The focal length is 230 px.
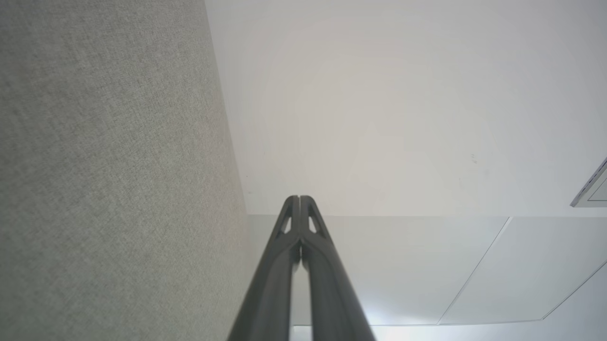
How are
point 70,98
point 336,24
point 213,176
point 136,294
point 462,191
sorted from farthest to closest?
point 462,191 → point 336,24 → point 213,176 → point 136,294 → point 70,98

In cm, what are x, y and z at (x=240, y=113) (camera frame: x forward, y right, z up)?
(62.0, -16.5, 12.8)

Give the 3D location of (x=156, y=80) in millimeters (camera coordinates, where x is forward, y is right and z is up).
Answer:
(196, -124, 69)

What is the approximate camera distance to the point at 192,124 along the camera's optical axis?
253mm

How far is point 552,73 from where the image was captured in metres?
0.478

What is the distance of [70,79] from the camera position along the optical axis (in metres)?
0.123

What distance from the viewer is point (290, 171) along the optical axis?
711mm

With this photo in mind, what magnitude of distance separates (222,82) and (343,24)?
311 mm

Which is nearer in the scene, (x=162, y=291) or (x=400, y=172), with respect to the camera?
(x=162, y=291)

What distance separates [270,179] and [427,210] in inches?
19.80

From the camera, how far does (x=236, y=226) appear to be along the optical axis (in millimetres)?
424

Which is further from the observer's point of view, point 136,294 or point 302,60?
point 302,60

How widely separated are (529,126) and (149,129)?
77.0 cm

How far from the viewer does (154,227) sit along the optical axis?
19.0 cm

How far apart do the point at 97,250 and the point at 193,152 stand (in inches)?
5.20

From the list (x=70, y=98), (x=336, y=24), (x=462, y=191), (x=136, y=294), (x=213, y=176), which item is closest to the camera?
(x=70, y=98)

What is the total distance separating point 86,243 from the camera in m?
0.133

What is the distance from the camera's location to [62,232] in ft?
0.393

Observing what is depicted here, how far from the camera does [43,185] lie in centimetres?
11.1

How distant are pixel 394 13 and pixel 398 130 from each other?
0.270 meters

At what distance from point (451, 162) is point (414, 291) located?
0.644 meters

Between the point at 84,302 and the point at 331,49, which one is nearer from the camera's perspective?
the point at 84,302

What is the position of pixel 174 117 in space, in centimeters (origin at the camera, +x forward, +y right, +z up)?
(22.1, -12.2, 4.2)
